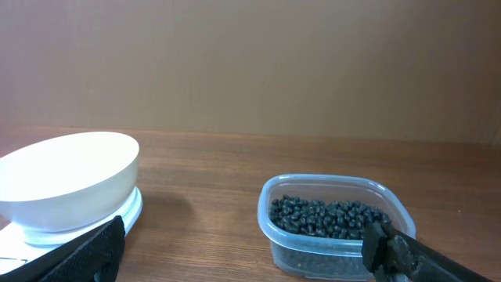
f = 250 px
Are the gripper fingertips closer than 27 centimetres to the white scale near (25, 245)? -> Nope
If I wanted my jaws lined up with the bowl near (68, 175), how far would I slide sideways? Tell me briefly. -> Roughly 26.9 centimetres left for the bowl near (68, 175).
In gripper-forward terms, how far away is the bowl near (68, 175) from the tips? Tell me briefly. -> Roughly 24.6 centimetres.
